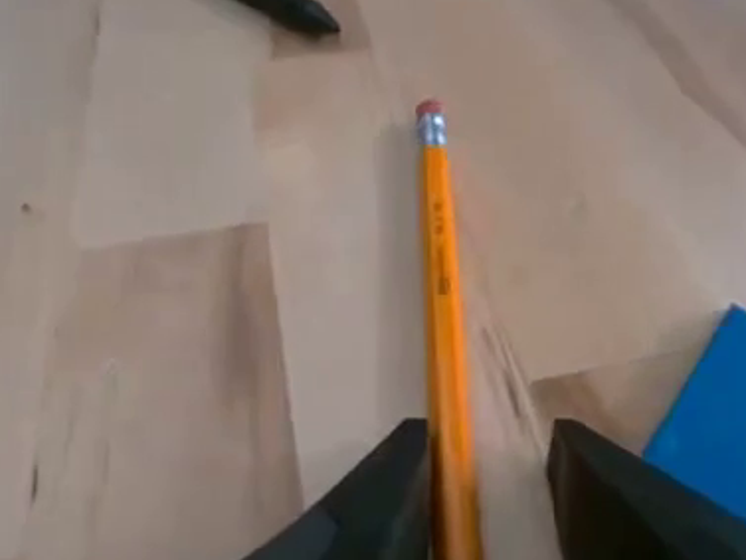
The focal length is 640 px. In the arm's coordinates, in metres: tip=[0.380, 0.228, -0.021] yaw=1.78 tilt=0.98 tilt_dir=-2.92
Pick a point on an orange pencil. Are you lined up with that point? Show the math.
Orange pencil: at (444, 355)
Spot straight below the gripper: (501, 443)
Error right in the image ~ -0.009 m
Error up in the image ~ 0.009 m
Image right, in the arm's axes = (cos(yaw), sin(yaw)) = (cos(1.78), sin(1.78)) = (-0.208, 0.978)
Image up, in the arm's axes = (-sin(yaw), cos(yaw)) = (-0.978, -0.208)
Move = error right * image right + error up * image up = -0.009 * (-0.208, 0.978) + 0.009 * (-0.978, -0.208) = (-0.007, -0.011) m
Goal = tip + move = (0.380, 0.228) + (-0.007, -0.011) = (0.373, 0.217) m
Length of the move = sqrt((-0.007)**2 + (-0.011)**2) = 0.013 m
Lined up (within 0.02 m)? 0.013 < 0.02, so yes
